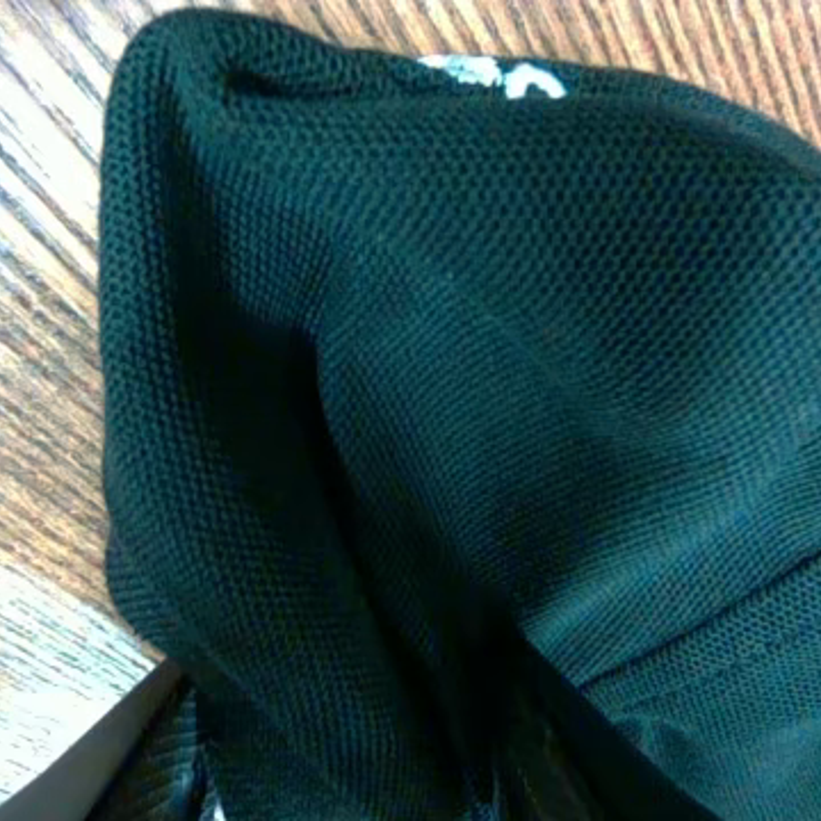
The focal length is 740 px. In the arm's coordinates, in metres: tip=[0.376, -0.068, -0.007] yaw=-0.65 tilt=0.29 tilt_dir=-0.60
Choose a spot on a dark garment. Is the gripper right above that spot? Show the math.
Dark garment: pixel (600, 384)
Going straight down, the gripper lands at: (354, 674)
Offset right in the image ≈ 0.022 m
Offset up in the image ≈ 0.043 m
Image right, in the arm's axes = (cos(yaw), sin(yaw)) = (cos(-0.65), sin(-0.65)) = (0.796, -0.605)
Image up, in the arm's axes = (-sin(yaw), cos(yaw)) = (0.605, 0.796)
Move = offset right × image right + offset up × image up = 0.022 × (0.796, -0.605) + 0.043 × (0.605, 0.796) = (0.044, 0.021) m
Target = tip + move = (0.376, -0.068) + (0.044, 0.021) = (0.420, -0.047) m
Length of the move = √(0.044² + 0.021²) = 0.049 m
Lined up (within 0.02 m)? 0.049 ≥ 0.02, so no
